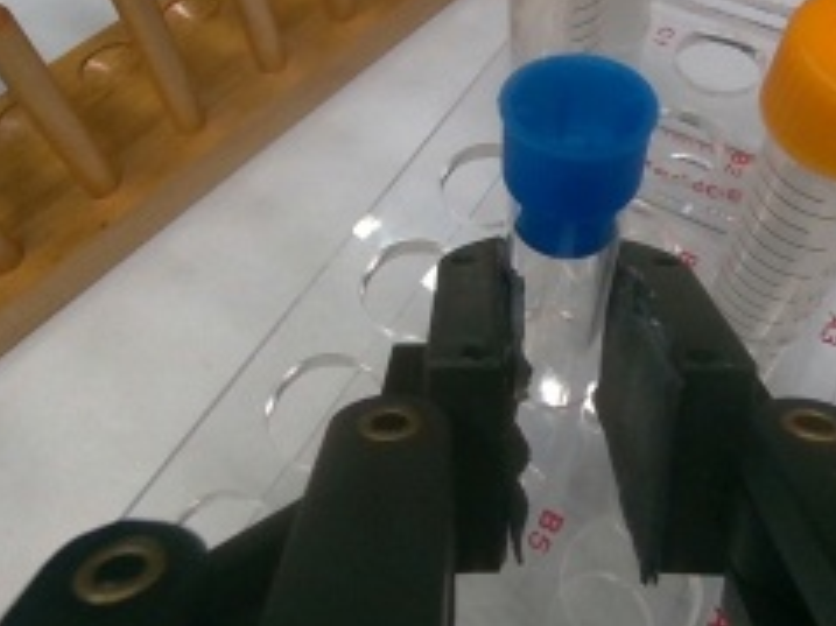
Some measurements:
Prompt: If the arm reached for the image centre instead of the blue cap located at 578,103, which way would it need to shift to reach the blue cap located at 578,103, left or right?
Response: right

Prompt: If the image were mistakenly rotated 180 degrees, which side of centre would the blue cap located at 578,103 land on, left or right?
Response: left

